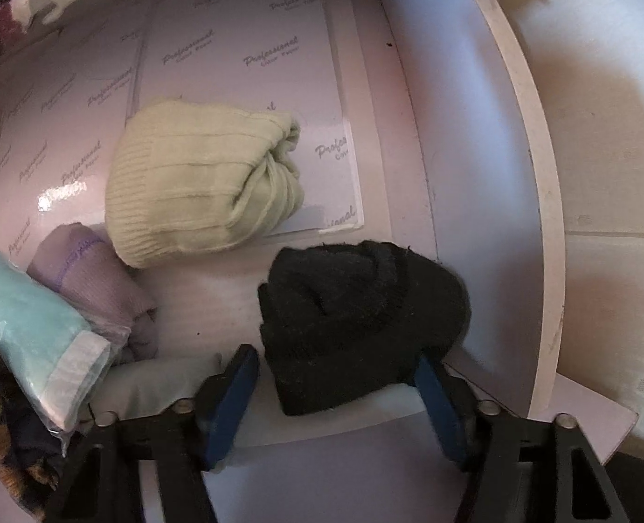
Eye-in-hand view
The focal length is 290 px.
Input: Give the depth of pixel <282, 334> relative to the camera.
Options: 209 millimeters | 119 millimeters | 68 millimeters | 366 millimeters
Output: 119 millimeters
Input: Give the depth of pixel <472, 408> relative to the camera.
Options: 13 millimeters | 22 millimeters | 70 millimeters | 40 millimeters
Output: 70 millimeters
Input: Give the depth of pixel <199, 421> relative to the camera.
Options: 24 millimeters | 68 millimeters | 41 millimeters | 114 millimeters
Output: 68 millimeters
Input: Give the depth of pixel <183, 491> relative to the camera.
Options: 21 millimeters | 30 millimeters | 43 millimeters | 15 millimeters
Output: 43 millimeters
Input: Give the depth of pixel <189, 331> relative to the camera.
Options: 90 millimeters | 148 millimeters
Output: 148 millimeters
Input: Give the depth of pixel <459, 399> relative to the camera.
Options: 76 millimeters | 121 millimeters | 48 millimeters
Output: 76 millimeters
